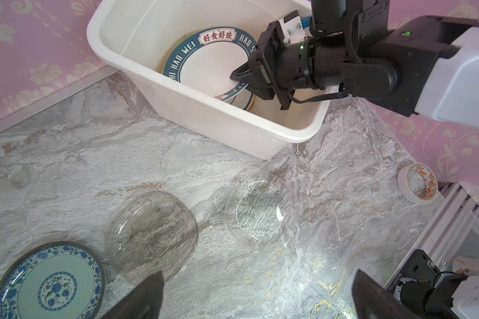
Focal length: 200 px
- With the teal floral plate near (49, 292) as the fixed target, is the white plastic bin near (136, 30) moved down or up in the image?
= down
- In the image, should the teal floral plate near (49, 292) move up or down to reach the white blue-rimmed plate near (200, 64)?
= up
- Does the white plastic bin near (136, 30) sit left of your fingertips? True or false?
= true
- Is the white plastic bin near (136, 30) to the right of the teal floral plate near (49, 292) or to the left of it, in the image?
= right
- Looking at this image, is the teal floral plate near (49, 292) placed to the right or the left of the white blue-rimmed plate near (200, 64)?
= left
